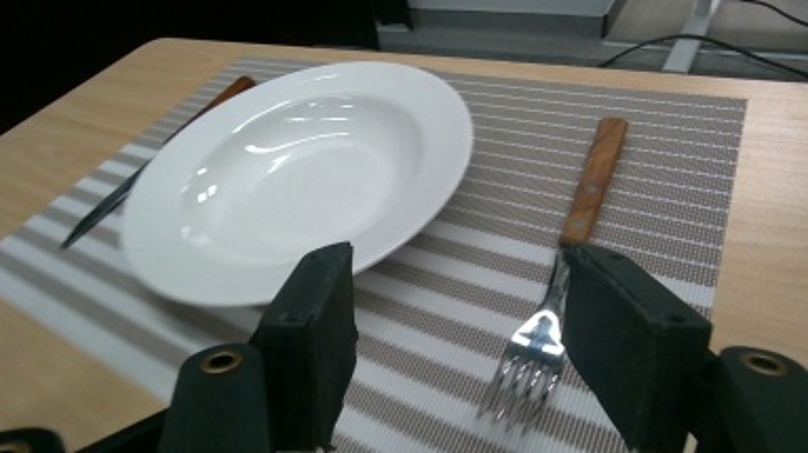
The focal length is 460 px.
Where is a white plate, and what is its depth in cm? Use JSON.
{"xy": [323, 163], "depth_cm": 31.2}
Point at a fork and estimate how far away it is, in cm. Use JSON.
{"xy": [526, 380], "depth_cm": 19.3}
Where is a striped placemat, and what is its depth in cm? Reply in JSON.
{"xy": [448, 296], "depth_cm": 22.8}
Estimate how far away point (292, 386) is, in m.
0.072
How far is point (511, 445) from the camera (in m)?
0.177
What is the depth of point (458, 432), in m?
0.185
